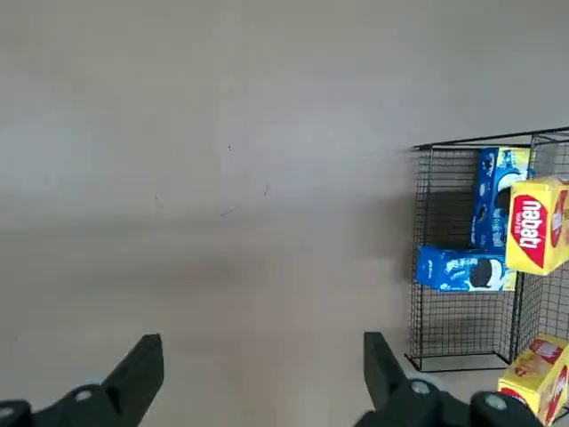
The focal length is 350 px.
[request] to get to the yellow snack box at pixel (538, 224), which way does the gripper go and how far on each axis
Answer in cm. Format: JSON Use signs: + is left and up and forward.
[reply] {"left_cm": -25.9, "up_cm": 2.4, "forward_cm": 18.9}
